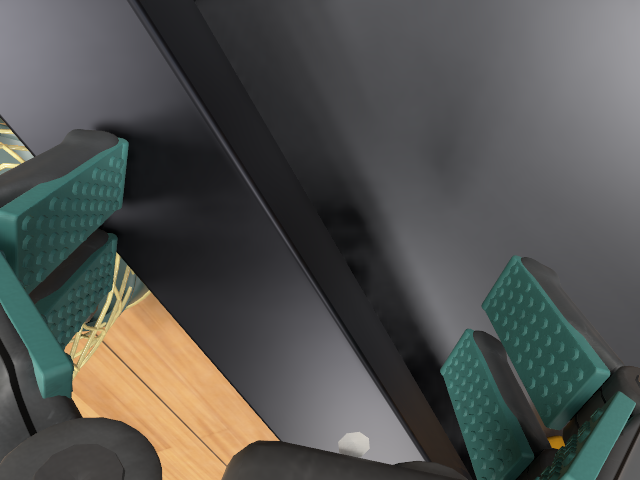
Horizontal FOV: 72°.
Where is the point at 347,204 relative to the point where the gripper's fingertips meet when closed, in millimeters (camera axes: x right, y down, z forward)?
(15, -23, 37)

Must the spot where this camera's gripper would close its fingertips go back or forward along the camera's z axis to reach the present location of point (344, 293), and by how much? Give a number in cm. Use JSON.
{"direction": "forward", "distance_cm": 2.6}

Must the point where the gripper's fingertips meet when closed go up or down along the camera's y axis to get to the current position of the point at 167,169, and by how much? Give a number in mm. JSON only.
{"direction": "up", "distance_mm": 29}

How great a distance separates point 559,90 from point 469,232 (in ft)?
0.19

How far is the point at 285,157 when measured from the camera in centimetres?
16.4

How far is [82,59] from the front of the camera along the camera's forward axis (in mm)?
106

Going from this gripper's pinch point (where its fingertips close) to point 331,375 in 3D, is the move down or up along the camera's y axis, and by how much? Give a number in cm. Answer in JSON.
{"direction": "down", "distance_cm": 3.8}

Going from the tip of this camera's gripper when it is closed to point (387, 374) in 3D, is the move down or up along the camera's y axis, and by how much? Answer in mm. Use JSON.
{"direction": "down", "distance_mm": 43}

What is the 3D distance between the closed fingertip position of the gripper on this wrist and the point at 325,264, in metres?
0.02

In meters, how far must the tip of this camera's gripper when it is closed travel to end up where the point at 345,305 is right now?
0.03

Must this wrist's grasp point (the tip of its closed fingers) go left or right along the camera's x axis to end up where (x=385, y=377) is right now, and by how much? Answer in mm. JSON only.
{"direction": "right", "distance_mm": 29}

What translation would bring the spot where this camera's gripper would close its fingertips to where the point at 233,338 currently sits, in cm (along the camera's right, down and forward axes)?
(-2.5, 2.4, 1.3)

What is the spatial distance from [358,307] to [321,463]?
0.477 feet

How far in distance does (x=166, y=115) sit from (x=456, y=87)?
0.10 meters

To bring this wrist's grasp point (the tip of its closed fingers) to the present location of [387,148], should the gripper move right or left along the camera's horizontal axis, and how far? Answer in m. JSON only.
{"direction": "right", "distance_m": 0.029}

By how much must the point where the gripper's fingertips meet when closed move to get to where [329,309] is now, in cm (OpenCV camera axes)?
(0.7, 1.3, 0.6)

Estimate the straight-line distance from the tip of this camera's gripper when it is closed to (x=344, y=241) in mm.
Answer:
48

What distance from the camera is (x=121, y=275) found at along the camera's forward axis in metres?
1.03

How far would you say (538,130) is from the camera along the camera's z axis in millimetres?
155

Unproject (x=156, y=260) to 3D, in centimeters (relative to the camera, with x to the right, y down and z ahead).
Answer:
(-5.0, 0.6, 13.4)
